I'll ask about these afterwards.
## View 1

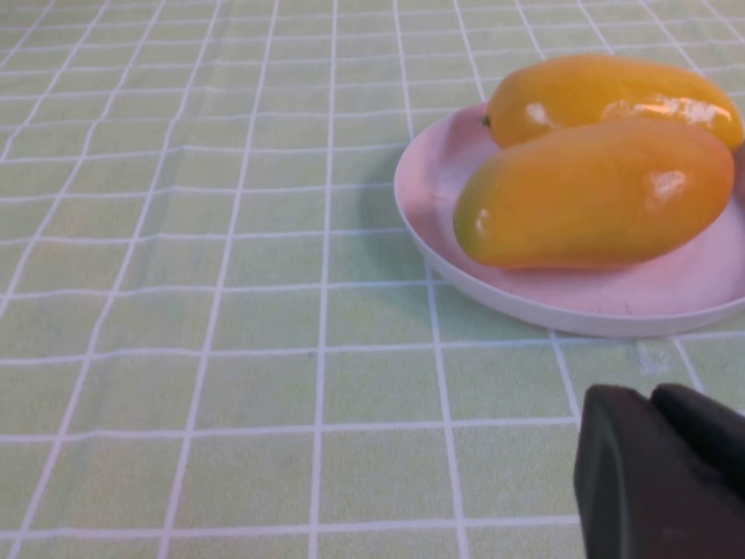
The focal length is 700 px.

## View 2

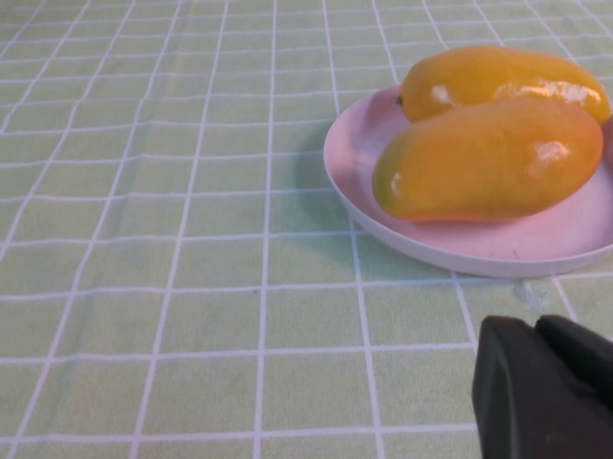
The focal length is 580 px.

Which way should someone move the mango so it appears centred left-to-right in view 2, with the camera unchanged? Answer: left
